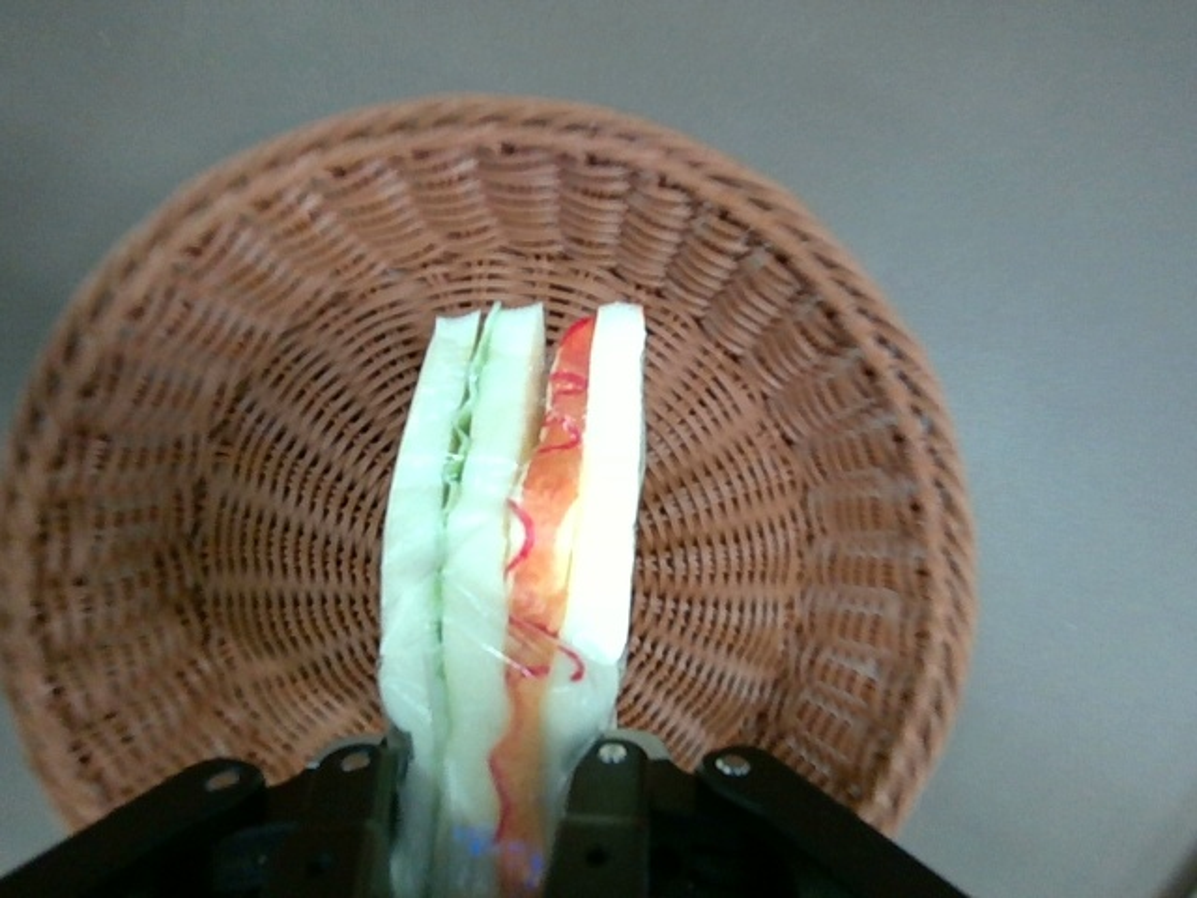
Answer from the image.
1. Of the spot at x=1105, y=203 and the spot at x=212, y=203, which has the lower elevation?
the spot at x=1105, y=203
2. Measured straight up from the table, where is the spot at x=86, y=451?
4.5 centimetres
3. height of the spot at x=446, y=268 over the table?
1.6 centimetres
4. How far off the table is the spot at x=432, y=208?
3.5 centimetres
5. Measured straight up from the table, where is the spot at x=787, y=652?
1.6 centimetres
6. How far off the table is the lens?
26.6 centimetres
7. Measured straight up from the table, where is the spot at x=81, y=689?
4.5 centimetres
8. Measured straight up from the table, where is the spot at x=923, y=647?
5.5 centimetres
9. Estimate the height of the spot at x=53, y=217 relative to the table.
0.0 centimetres
